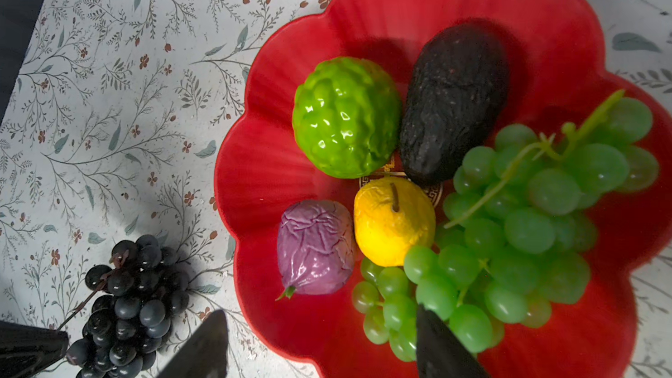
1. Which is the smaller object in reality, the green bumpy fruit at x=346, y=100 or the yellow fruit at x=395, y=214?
yellow fruit
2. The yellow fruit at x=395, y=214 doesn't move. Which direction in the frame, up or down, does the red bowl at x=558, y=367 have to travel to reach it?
up
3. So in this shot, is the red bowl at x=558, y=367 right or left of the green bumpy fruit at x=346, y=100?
right
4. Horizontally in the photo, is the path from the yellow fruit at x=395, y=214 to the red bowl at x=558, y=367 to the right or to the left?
right
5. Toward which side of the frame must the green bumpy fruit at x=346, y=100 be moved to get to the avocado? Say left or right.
right
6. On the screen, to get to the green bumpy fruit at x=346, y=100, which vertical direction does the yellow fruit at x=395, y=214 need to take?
up
